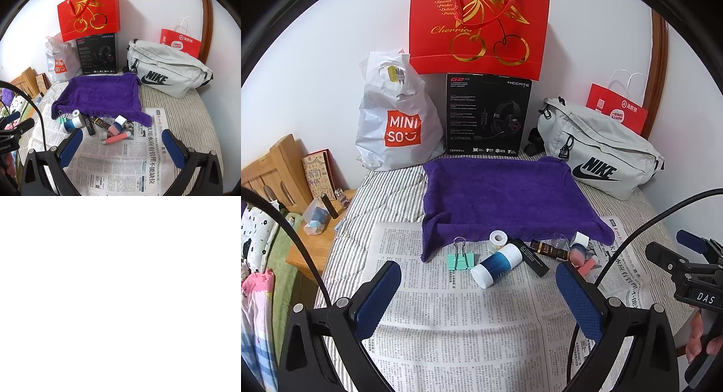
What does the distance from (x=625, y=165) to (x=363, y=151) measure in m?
0.696

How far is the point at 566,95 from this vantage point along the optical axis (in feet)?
1.524

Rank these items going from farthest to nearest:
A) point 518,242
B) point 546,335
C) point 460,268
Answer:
point 518,242
point 460,268
point 546,335

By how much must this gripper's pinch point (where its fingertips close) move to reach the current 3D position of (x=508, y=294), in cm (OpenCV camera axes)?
(4.3, 9.1, 12.2)

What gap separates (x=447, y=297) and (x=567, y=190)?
360mm

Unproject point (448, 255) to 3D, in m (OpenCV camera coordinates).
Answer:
(-0.049, 0.074, 0.286)

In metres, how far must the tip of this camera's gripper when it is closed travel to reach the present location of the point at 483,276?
0.124

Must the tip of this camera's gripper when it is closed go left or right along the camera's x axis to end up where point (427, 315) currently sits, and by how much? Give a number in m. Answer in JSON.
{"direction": "left", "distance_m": 0.072}

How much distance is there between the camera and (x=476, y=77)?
0.353 metres

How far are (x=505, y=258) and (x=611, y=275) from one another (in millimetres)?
218

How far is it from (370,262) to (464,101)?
1.335 feet

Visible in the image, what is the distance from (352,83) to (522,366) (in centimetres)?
78.4

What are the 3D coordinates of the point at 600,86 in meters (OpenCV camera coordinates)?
(0.382, -0.384, 0.388)

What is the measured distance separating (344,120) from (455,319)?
26.64 inches

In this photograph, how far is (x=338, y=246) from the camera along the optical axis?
28.0cm

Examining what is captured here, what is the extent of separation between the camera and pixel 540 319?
221mm

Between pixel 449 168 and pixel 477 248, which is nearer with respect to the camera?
pixel 477 248

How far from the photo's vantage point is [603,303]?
6.2 cm

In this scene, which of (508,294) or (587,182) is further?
(587,182)

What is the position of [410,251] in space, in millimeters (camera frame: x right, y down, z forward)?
(-116, 71, 292)

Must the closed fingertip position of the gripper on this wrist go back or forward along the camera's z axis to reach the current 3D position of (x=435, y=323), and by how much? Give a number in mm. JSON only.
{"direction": "forward", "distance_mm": 83}

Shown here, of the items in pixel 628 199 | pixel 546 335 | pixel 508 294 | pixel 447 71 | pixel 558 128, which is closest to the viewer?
pixel 546 335

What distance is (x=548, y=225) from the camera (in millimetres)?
303

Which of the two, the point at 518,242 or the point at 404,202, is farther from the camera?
the point at 404,202

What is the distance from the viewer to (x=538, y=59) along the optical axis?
305 mm

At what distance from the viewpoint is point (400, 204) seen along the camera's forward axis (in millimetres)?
369

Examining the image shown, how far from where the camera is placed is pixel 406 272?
0.869ft
